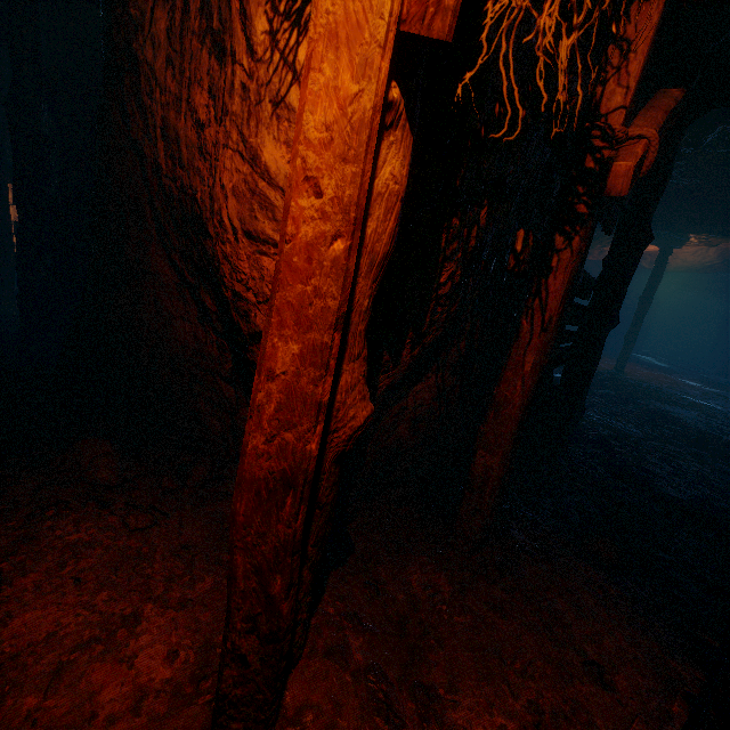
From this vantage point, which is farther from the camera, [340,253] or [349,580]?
[349,580]

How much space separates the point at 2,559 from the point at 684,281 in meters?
28.1

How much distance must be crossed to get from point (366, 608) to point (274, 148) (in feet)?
9.09

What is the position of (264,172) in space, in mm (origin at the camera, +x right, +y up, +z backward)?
(-569, 1083, -2057)

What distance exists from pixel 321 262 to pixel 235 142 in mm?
1644

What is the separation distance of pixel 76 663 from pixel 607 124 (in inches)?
151

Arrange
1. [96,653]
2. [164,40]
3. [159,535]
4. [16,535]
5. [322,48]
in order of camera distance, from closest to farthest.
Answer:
[322,48] < [96,653] < [16,535] < [159,535] < [164,40]

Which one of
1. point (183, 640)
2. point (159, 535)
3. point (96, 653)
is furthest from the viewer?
point (159, 535)

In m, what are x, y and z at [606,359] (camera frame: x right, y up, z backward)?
(11.19, 0.24, -16.94)

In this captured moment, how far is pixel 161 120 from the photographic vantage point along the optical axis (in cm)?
281

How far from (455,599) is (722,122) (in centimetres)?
713

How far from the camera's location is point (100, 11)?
388cm

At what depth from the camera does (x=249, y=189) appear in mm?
2125

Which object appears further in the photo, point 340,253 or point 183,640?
point 183,640

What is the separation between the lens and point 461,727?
1.78m

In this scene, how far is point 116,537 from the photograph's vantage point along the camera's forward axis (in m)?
2.31

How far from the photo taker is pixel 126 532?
237cm

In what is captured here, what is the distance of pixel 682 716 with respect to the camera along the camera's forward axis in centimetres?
193

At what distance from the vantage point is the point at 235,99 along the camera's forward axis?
2.08 meters

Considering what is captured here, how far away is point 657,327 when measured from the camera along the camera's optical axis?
29.2m

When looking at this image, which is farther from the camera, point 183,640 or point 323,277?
point 183,640

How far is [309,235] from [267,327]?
0.94 feet

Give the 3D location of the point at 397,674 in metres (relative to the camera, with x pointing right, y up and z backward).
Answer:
(0.17, -1.65, -1.94)
